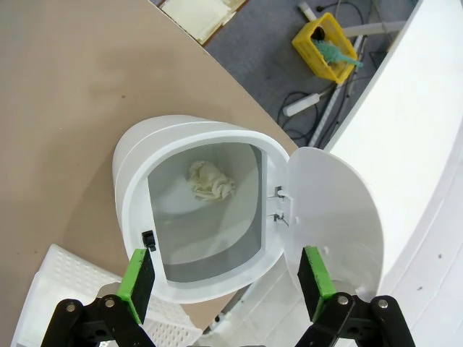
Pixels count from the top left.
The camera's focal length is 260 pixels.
Going straight from the open white bin located at (130, 181) to the crumpled paper located at (210, 181) covers 0.143 m.
The breadth of the crumpled paper located at (210, 181) is about 0.052 m.
Between the crumpled paper located at (210, 181) and the open white bin located at (130, 181), the one more in the foreground is the open white bin.
